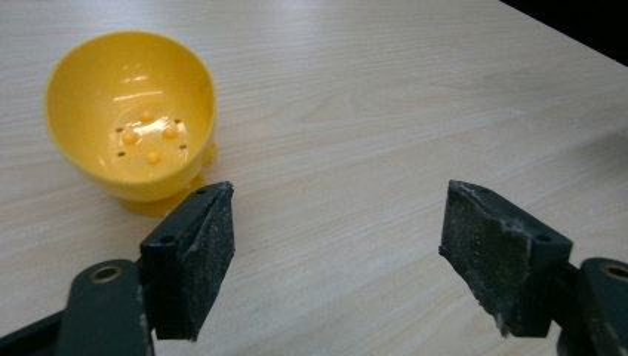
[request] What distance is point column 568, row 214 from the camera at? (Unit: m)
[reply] Approximately 0.236 meters.
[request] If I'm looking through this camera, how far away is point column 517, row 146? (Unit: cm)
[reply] Approximately 28.4 centimeters.
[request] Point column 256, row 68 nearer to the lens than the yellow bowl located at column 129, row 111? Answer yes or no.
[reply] No.
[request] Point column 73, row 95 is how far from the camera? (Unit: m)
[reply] Approximately 0.162 meters.
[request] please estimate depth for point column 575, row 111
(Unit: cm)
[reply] Approximately 34.6 centimeters.
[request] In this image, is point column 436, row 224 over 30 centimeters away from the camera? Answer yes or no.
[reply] No.
